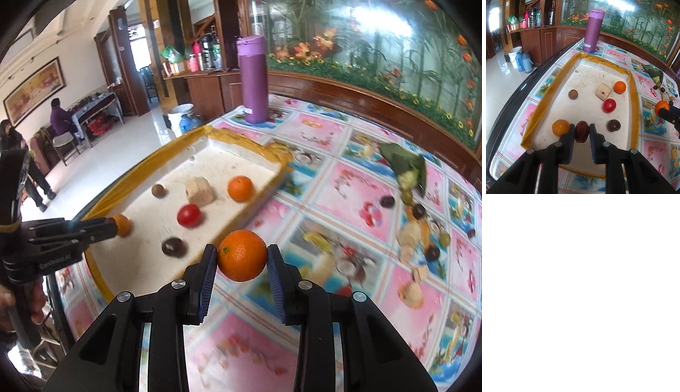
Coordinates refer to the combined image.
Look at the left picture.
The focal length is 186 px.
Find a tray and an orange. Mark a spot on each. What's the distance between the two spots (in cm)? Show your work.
Tray: pixel (265, 196), depth ≈ 23.4 cm
Orange: pixel (242, 255), depth ≈ 10.9 cm
Difference in the image plane ≈ 5.0 cm
Depth difference = 23.4 − 10.9 = 12.5 cm
Straight-line distance = √(difference in the image plane² + depth difference²) = √(5.0² + 12.5²) = 13.5 cm
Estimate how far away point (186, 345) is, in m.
0.139
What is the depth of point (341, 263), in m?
0.182
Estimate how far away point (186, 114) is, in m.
1.612
